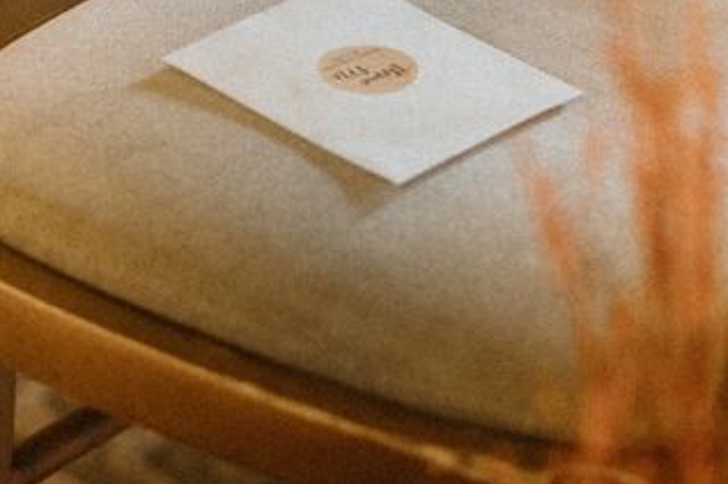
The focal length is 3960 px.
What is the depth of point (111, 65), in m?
1.768
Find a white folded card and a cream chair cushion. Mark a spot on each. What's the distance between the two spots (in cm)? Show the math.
White folded card: pixel (370, 81), depth: about 175.4 cm
Cream chair cushion: pixel (320, 219), depth: about 167.3 cm
Offset in the image plane: about 6.2 cm
Depth offset = 175.4 - 167.3 = 8.1 cm
Straight-line distance = sqrt(offset in the image plane^2 + depth offset^2) = sqrt(6.2^2 + 8.1^2) = 10.2 cm
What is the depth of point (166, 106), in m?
1.734
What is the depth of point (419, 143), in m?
1.713
